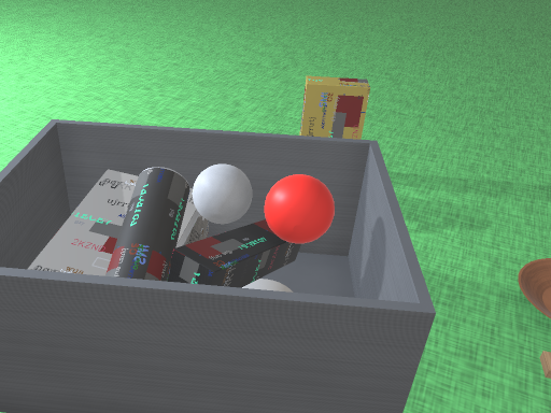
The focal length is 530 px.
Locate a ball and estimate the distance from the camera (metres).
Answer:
[222,194], 0.552 metres

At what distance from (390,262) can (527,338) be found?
242 mm

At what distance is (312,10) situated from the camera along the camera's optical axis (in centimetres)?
210.6

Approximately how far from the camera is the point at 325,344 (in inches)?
16.20

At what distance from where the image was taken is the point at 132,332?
411mm

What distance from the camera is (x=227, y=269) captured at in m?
0.464

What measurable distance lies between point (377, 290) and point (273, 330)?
0.169 meters

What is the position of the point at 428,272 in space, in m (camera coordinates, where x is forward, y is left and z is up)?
(0.716, -0.201, -0.088)

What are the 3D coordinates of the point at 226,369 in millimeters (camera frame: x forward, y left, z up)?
(430, 40, -135)

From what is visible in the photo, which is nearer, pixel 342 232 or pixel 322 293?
pixel 322 293

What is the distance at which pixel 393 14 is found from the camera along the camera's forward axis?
2109mm

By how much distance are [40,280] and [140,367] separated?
0.370 feet

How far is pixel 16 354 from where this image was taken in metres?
0.428

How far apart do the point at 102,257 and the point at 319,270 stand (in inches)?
11.44

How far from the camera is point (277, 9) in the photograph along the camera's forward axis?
209.1cm

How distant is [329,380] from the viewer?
432mm
